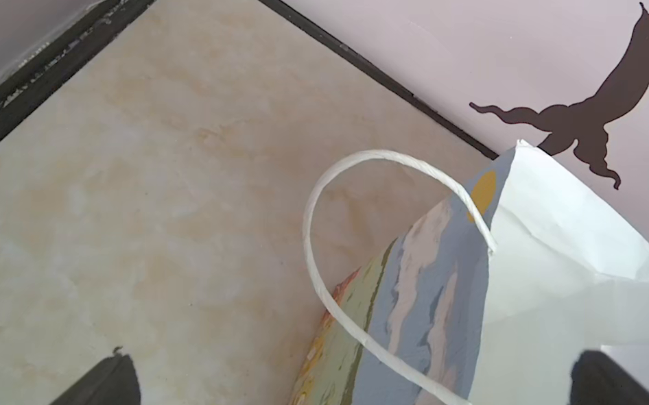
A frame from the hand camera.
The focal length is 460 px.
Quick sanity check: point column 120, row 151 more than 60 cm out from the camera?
no
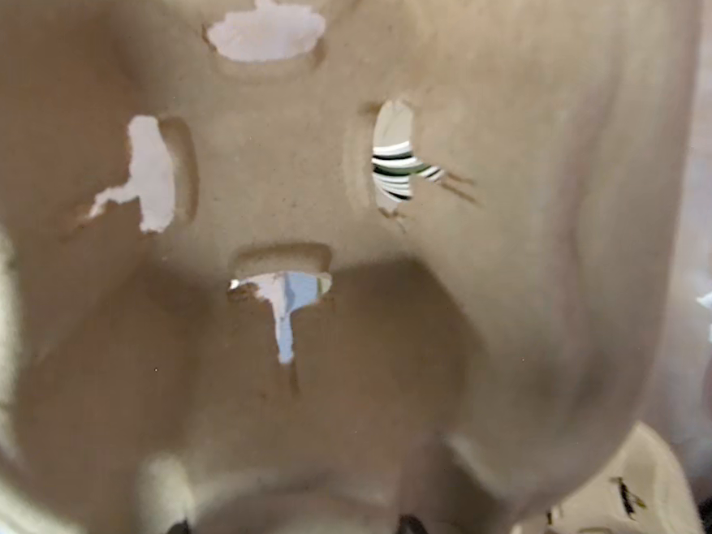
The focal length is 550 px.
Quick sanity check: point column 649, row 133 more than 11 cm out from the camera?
no
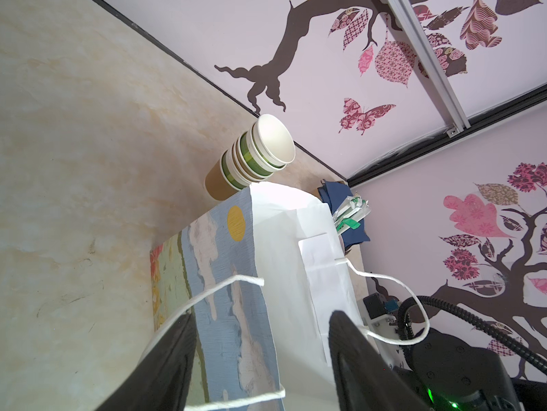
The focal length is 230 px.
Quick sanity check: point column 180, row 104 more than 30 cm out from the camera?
yes
